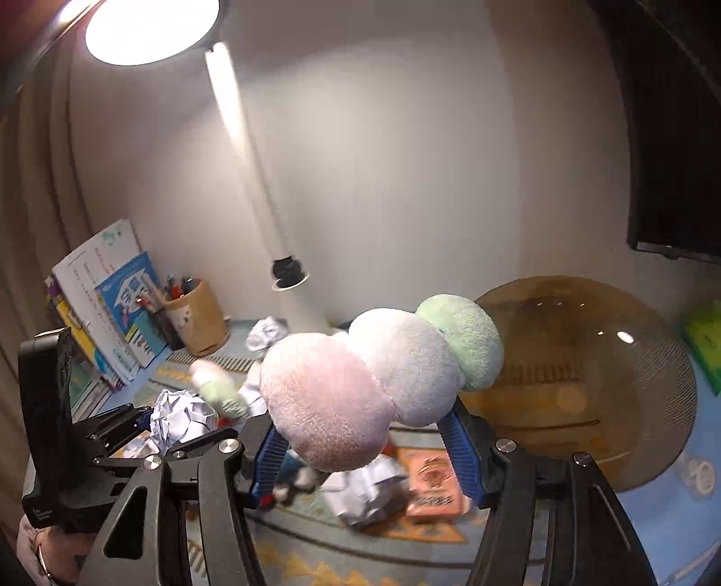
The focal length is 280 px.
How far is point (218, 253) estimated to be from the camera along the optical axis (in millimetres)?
430

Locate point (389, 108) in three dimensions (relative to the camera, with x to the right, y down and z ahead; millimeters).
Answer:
(28, -225, 231)

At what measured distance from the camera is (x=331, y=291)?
40.5 cm

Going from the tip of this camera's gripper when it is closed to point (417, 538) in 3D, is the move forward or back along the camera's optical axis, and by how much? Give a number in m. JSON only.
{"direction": "forward", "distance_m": 0.043}

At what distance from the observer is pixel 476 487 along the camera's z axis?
2.52 inches

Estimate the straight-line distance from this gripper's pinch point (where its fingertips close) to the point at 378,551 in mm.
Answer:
156

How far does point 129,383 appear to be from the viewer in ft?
1.455

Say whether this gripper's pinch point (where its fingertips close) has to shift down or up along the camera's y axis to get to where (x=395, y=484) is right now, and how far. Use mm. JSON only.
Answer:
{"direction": "down", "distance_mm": 84}

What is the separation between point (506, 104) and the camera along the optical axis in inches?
7.37

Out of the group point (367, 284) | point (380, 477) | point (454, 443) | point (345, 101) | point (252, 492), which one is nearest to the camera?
point (252, 492)

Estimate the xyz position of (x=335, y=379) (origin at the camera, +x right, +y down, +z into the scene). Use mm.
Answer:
(-8, 18, 84)

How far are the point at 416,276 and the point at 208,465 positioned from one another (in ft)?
1.063

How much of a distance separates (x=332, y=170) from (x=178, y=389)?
43.2cm

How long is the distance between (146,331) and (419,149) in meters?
0.622

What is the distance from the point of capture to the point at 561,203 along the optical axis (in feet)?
0.749

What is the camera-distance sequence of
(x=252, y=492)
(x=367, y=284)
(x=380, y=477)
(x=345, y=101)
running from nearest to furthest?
(x=252, y=492) < (x=380, y=477) < (x=345, y=101) < (x=367, y=284)

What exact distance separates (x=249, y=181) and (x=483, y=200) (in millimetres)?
256

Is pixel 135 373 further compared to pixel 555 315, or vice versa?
pixel 135 373

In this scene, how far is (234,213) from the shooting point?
375mm

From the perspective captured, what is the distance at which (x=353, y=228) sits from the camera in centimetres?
33.5

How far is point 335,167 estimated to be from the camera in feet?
0.958

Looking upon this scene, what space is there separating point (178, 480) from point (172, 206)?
1.710ft

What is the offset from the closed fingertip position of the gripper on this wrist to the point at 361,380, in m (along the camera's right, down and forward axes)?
(-0.002, -0.018, -0.043)

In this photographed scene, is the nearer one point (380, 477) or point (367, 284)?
point (380, 477)

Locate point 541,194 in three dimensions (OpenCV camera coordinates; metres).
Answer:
(0.193, -0.137, 0.233)

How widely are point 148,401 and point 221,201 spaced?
1.248ft

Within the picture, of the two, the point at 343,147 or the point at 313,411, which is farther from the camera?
the point at 343,147
